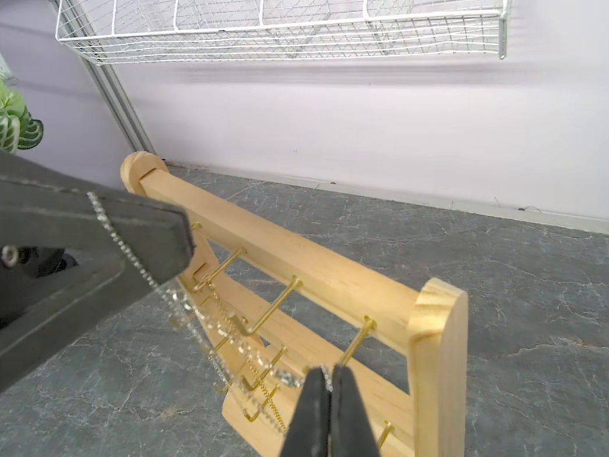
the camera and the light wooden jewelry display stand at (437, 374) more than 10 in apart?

nope

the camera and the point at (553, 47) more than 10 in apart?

yep

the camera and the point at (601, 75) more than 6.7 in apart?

yep

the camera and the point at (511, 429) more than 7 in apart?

yep

